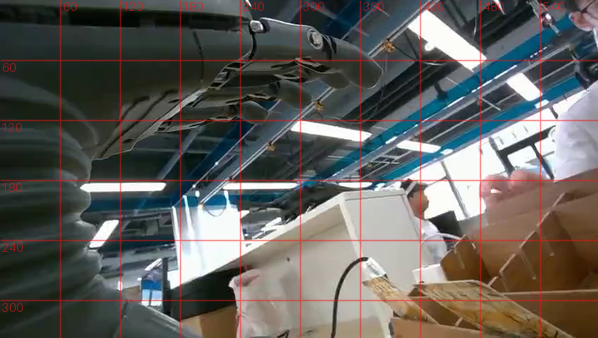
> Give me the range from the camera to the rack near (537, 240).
214 millimeters
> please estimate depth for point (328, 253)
840 millimeters
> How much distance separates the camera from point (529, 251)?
211 millimeters
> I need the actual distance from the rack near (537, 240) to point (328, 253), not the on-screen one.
657 millimeters
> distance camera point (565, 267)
213 millimeters
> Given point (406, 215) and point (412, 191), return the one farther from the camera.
point (412, 191)
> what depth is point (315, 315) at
909 millimeters
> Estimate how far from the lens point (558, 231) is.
219 millimeters
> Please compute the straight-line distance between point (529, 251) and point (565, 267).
29 millimeters
